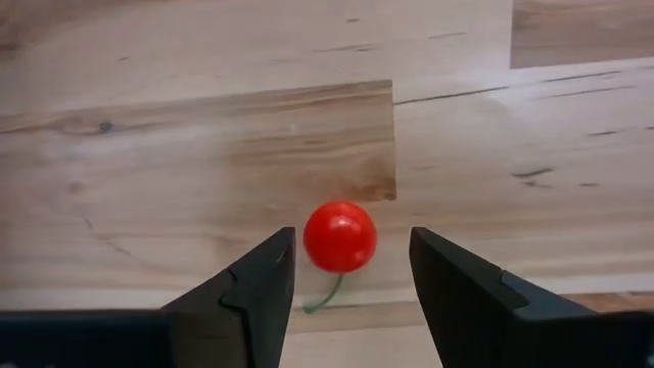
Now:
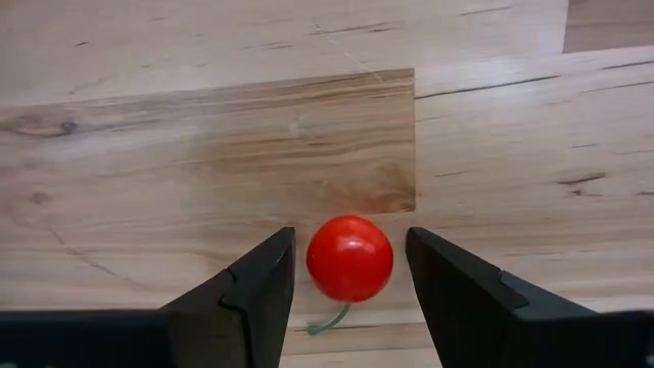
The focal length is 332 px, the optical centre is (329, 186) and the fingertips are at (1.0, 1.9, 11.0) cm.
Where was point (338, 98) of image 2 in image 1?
[330, 104]
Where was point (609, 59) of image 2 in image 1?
[547, 74]
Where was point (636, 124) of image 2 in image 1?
[572, 126]
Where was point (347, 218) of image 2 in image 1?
[337, 203]
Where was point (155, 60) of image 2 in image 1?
[181, 72]
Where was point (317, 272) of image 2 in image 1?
[311, 249]
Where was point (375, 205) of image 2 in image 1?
[361, 194]
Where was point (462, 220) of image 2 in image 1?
[436, 208]
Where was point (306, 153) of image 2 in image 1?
[302, 150]
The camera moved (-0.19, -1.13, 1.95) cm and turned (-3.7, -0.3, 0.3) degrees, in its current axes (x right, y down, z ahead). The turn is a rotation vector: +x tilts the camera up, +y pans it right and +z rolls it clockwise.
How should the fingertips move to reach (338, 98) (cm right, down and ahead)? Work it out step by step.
Same point in image 1: (330, 104)
Lens distortion: small
With the camera's turn undone = (330, 104) rotated by (3.7, 0.3, -0.3) degrees = (331, 81)
Shift in y = 81 - 98 = -17 px
Pixels from centre = 81 - 186 = -105 px
Depth = (focal length × move down - pixels from centre × move ahead) / shift = (332 × (-1.13) - (-105) × 1.95) / (-17) = (-375.16 - (-204.75)) / (-17) = -170.41 / (-17) = 10.0 cm
Right of the camera = (x - centre x) × depth / focal length = (338 - 329) × 10.0 / 332 = 0.3 cm
Down from the camera = (y - centre y) × depth / focal length = (98 - 186) × 10.0 / 332 = -2.7 cm
Offset = (right, down, depth) - fingertips = (0.3, -2.7, 10.0) - (1.0, 1.9, 11.0) = (-0.7, -4.6, -1.0) cm
Between the fingers? no
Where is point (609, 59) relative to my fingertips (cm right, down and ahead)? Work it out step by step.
Same point in image 1: (547, 74)
Lens distortion: small
With the camera's turn undone = (547, 74) rotated by (3.7, 0.3, -0.3) degrees = (554, 48)
Shift in x = 554 - 609 = -55 px
Pixels from centre = 554 - 329 = 225 px
Depth = (focal length × move right - pixels from centre × move ahead) / shift = (332 × (-0.19) - 225 × 1.95) / (-55) = (-63.08 - 438.75) / (-55) = -501.83 / (-55) = 9.1 cm
Right of the camera = (x - centre x) × depth / focal length = (609 - 329) × 9.1 / 332 = 7.7 cm
Down from the camera = (y - centre y) × depth / focal length = (59 - 186) × 9.1 / 332 = -3.5 cm
Offset = (right, down, depth) - fingertips = (7.7, -3.5, 9.1) - (1.0, 1.9, 11.0) = (6.7, -5.4, -1.9) cm
Between the fingers? no
